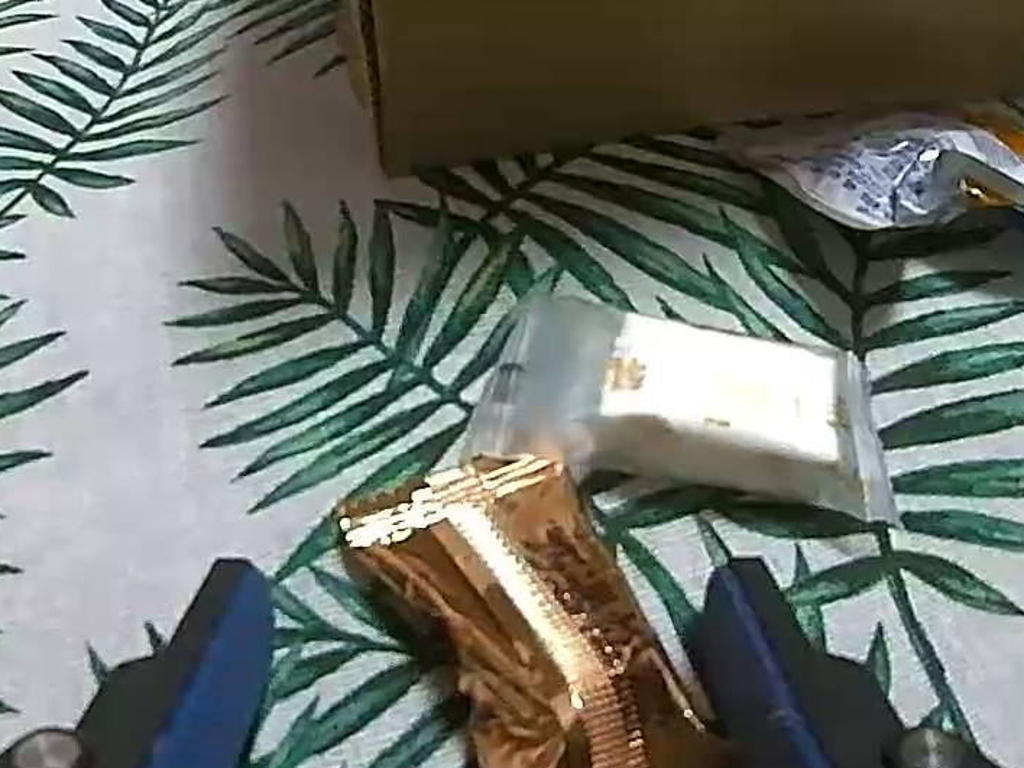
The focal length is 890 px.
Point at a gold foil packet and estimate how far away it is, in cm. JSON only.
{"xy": [600, 762], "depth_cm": 9.7}
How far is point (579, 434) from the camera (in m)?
0.132
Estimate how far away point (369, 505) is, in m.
0.129
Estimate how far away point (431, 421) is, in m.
0.147
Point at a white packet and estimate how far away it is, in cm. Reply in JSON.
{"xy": [600, 389], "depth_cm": 13.3}
